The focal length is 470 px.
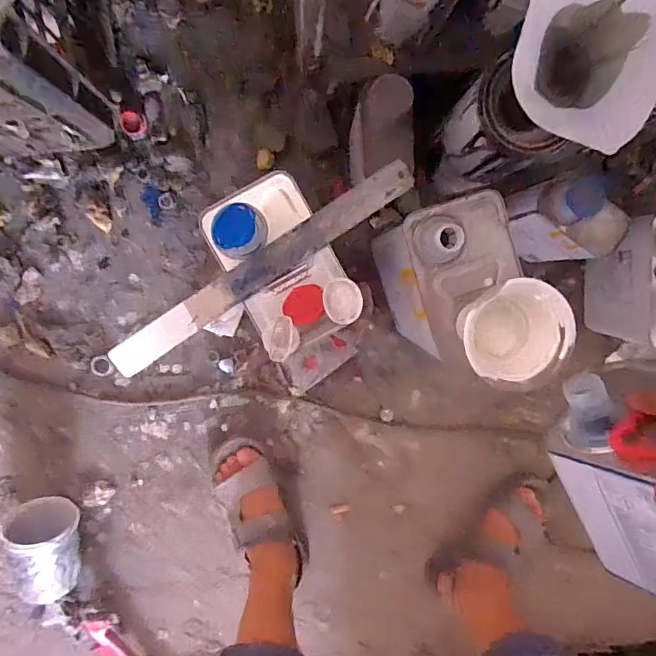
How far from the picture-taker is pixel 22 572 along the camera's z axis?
0.643 metres

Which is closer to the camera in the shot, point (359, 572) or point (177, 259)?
point (177, 259)

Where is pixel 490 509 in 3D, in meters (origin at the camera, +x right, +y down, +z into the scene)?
(0.271, 0.303, 0.787)

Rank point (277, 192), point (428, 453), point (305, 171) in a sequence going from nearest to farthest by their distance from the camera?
point (277, 192) < point (305, 171) < point (428, 453)

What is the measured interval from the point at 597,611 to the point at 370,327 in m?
0.545

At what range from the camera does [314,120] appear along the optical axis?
2.263ft

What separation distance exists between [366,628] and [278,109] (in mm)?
895

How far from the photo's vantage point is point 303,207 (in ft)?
1.529

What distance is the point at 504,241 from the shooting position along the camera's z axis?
47.9 centimetres

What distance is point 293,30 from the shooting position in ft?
2.151

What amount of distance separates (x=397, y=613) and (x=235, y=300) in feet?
2.280

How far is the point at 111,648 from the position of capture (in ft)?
2.472

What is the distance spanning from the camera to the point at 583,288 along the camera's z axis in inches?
30.18

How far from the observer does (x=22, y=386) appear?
0.734m

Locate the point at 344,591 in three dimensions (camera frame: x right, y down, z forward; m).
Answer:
(0.029, 0.476, 0.848)

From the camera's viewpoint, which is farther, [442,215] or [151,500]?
[151,500]

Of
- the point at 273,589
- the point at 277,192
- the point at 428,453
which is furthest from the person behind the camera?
the point at 428,453

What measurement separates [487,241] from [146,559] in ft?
2.387

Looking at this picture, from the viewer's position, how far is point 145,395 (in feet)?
2.421

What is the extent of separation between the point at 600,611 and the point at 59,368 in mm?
899

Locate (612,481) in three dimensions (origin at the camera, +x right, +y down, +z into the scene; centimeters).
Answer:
(19.4, 10.5, 32.1)

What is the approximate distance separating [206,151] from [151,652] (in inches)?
32.13
